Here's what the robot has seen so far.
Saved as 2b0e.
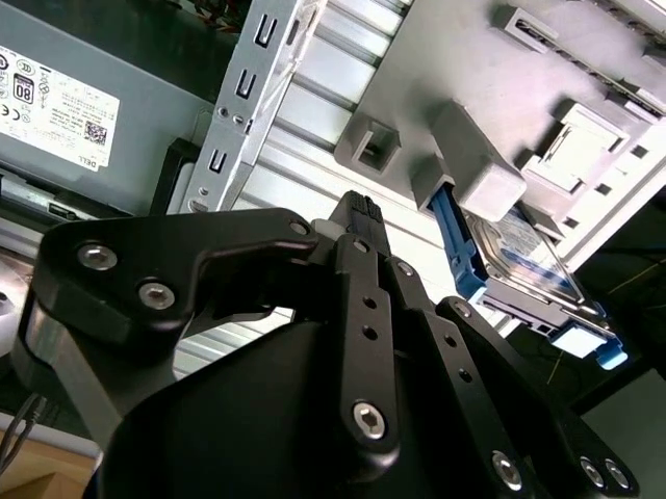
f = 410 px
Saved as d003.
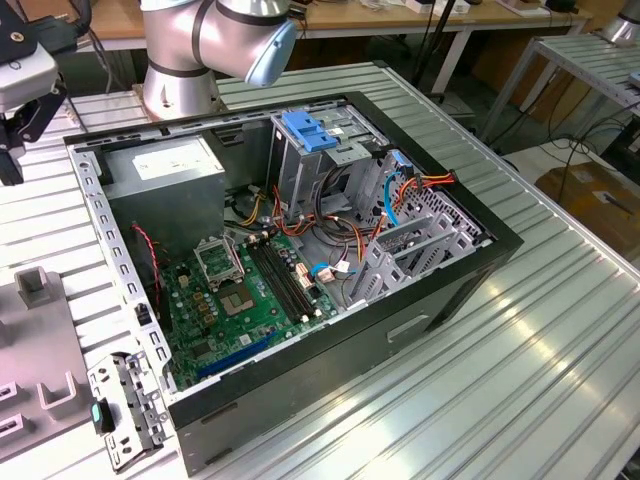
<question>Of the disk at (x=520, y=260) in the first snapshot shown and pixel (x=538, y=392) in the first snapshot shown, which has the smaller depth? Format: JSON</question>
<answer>{"answer": "pixel (x=538, y=392) in the first snapshot shown"}</answer>
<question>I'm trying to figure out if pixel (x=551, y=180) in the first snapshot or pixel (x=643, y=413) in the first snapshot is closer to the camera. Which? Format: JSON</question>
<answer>{"answer": "pixel (x=551, y=180) in the first snapshot"}</answer>
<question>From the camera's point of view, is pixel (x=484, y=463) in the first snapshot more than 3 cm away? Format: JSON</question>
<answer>{"answer": true}</answer>
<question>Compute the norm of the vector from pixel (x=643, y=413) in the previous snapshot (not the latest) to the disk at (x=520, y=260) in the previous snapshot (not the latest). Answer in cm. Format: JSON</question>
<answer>{"answer_cm": 177.2}</answer>
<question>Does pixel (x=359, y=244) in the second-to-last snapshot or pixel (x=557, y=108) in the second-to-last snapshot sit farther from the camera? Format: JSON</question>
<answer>{"answer": "pixel (x=557, y=108) in the second-to-last snapshot"}</answer>
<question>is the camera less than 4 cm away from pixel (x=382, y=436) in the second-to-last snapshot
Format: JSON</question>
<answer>{"answer": false}</answer>
